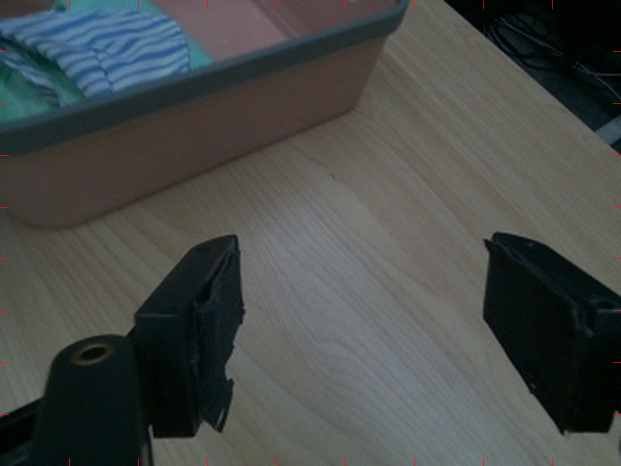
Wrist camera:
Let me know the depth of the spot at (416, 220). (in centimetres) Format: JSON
{"result_cm": 28.9}
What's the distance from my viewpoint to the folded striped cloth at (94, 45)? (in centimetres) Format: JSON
{"result_cm": 27.2}
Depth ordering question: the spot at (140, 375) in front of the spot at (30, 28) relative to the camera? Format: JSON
{"result": true}
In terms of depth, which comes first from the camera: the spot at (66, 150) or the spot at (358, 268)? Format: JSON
{"result": "spot at (66, 150)"}
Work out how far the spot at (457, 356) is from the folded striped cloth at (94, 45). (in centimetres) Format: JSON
{"result_cm": 29.6}
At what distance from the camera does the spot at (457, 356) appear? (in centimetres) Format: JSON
{"result_cm": 24.6}
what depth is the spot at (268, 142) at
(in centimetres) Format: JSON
{"result_cm": 29.2}
